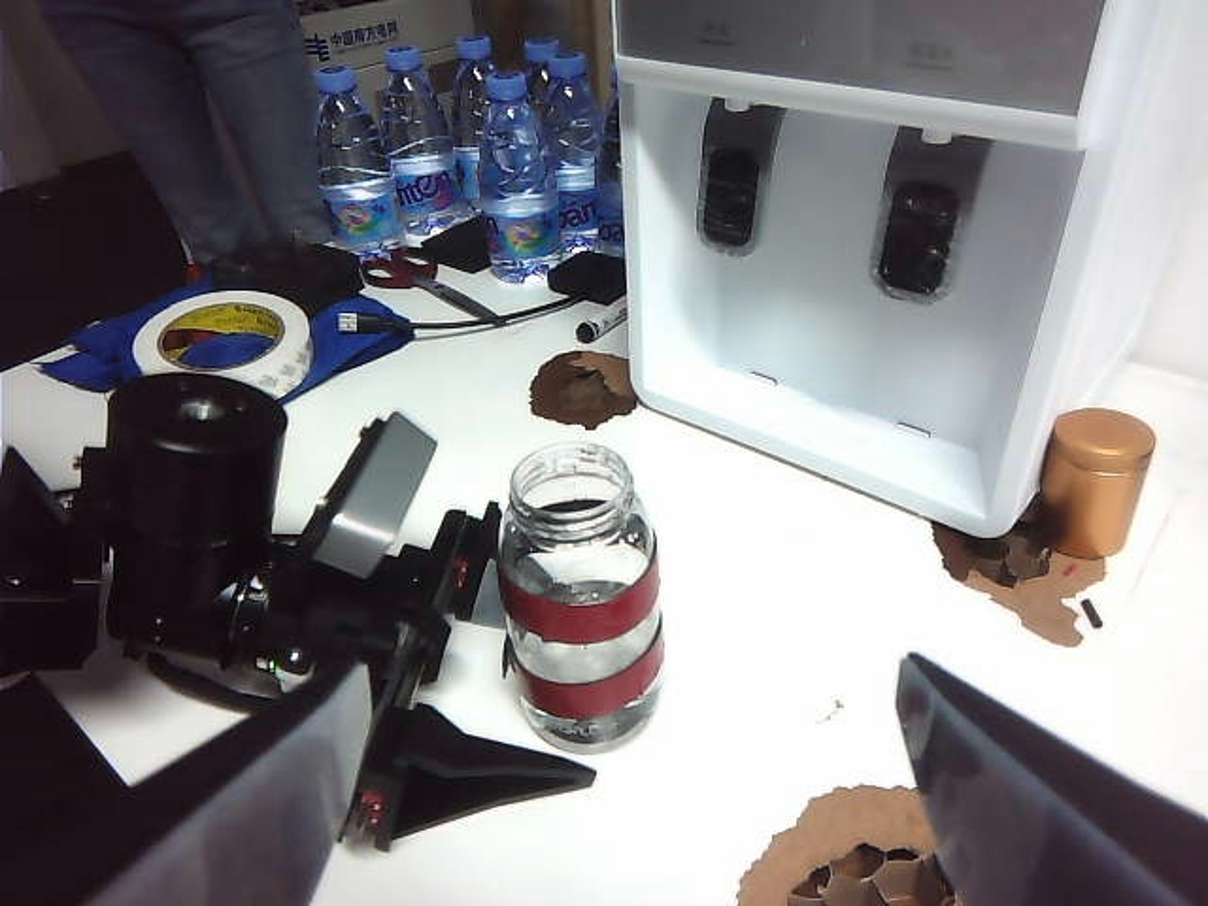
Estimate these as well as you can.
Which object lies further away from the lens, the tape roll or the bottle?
The tape roll, by depth.
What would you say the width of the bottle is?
6.1cm or so.
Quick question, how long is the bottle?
I'd say 13.6cm.
